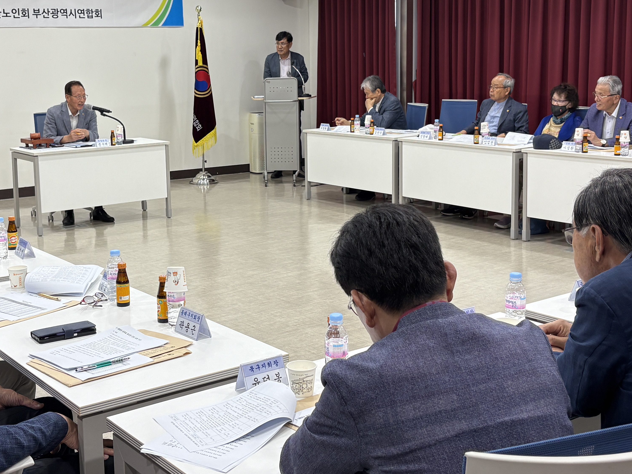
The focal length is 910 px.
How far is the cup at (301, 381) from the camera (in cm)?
213.5
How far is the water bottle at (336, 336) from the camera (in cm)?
222.9
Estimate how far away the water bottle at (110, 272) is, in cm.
300.6
